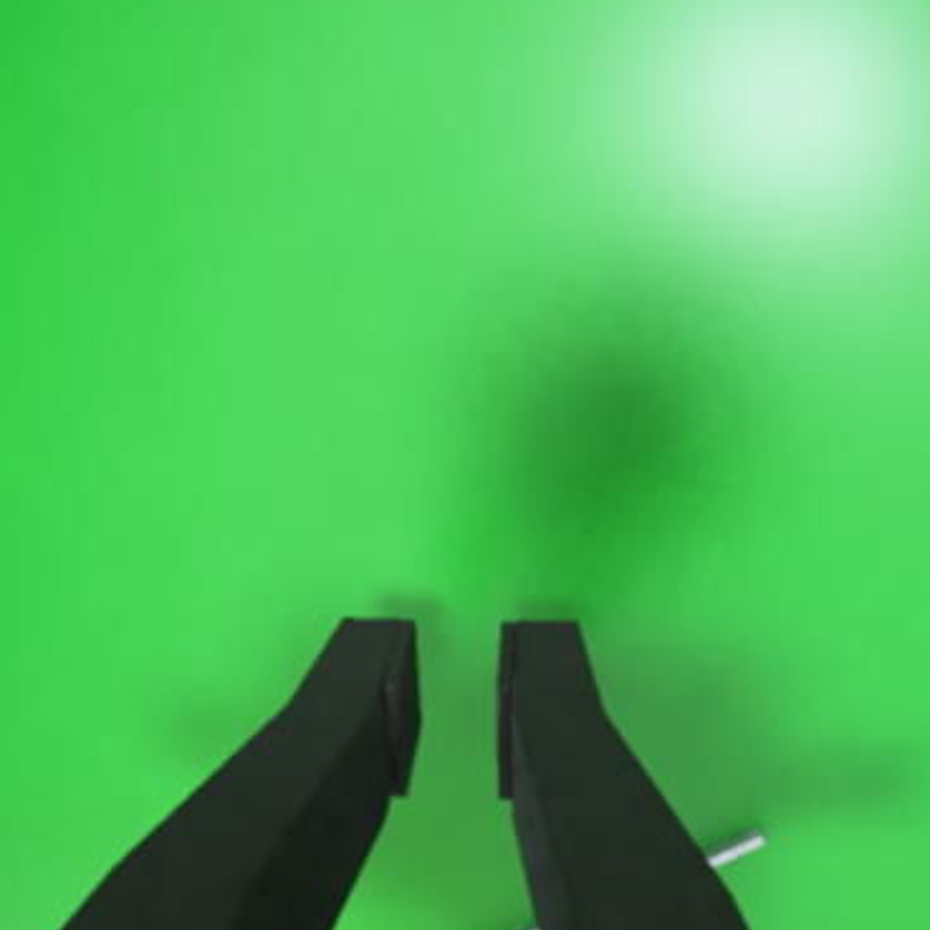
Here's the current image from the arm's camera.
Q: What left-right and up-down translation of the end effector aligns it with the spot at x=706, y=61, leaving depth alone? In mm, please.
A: right: 34 mm / up: 84 mm
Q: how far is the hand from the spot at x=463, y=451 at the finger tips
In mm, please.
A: 33 mm
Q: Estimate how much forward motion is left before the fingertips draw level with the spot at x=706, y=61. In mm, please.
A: 13 mm
